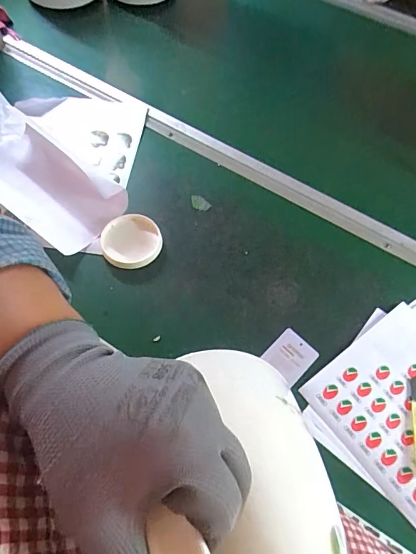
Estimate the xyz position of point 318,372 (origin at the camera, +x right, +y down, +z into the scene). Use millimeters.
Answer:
(131, 114, 489)

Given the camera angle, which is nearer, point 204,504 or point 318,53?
point 204,504

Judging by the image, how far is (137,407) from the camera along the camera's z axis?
7.16 inches

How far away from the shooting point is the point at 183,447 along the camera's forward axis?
17.3 cm

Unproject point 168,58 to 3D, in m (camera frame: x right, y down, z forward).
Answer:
(-0.071, -0.394, 0.741)

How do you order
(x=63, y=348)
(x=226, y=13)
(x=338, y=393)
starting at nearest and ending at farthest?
(x=63, y=348)
(x=338, y=393)
(x=226, y=13)

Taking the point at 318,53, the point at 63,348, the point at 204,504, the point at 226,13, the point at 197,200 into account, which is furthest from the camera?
the point at 318,53

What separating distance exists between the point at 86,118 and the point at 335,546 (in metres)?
0.626

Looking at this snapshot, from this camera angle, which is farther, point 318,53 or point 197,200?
point 318,53

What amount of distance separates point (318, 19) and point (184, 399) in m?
0.832

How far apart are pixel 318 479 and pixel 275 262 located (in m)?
0.332

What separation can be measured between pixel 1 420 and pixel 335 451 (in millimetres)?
372

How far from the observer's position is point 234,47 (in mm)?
735

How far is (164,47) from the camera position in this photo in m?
0.732

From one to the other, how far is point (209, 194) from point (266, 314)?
0.648 ft

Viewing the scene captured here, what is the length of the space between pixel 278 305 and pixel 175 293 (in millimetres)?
134

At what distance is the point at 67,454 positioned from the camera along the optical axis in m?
0.179

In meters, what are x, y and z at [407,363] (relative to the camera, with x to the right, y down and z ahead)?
(0.240, 0.104, 0.495)

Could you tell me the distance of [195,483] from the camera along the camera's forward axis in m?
0.168

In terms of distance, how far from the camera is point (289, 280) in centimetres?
54.8

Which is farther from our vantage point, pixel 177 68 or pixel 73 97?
pixel 177 68

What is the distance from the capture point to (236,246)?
0.570 metres

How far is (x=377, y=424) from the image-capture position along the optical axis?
0.463 meters
